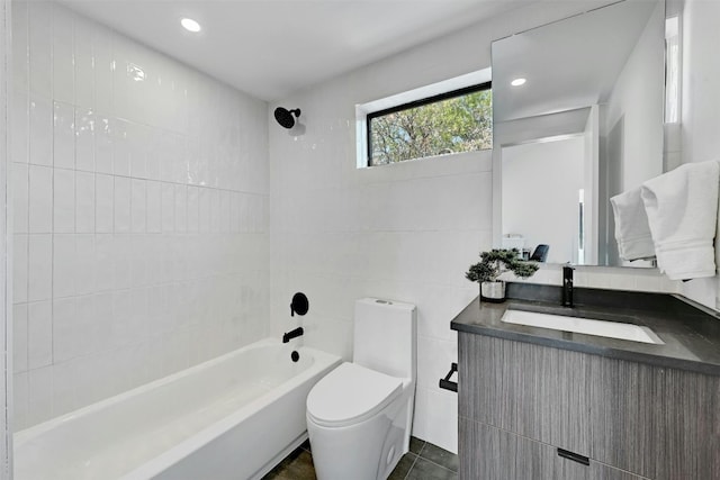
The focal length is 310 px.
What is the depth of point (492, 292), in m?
1.505
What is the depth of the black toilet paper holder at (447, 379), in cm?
133.9
